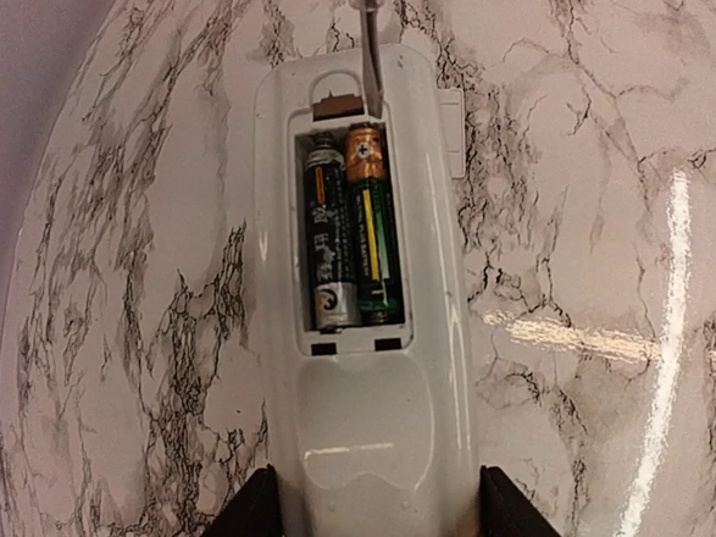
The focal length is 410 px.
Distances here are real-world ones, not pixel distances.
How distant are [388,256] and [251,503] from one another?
2.37 inches

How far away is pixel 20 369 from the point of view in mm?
311

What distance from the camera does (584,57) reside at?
19.2 centimetres

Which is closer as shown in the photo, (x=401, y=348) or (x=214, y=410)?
(x=401, y=348)

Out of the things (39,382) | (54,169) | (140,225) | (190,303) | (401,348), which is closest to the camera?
(401,348)

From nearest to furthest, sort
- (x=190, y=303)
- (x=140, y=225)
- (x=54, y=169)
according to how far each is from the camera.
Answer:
(x=190, y=303) < (x=140, y=225) < (x=54, y=169)

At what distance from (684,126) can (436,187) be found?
18.9 centimetres

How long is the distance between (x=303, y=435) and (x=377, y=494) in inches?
0.82

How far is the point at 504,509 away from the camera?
0.070 m

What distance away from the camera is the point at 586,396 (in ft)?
0.540

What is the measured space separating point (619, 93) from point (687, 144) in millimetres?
48

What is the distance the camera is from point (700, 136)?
6.41 inches

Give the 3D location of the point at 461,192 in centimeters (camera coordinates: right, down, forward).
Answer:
(5.2, -3.9, 20.2)

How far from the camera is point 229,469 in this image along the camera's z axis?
0.216 m

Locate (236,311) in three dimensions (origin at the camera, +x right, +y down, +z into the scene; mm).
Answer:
(-71, 25, 232)

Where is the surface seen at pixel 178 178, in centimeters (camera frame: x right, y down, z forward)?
(-12.7, -6.3, 26.9)

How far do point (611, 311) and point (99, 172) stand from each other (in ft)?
1.274

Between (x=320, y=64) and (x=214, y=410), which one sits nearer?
(x=320, y=64)

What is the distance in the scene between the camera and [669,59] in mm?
174

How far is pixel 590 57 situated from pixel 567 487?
23.1cm

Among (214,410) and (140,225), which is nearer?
(214,410)

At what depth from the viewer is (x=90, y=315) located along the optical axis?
0.279 m

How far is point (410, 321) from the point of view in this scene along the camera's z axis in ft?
0.276
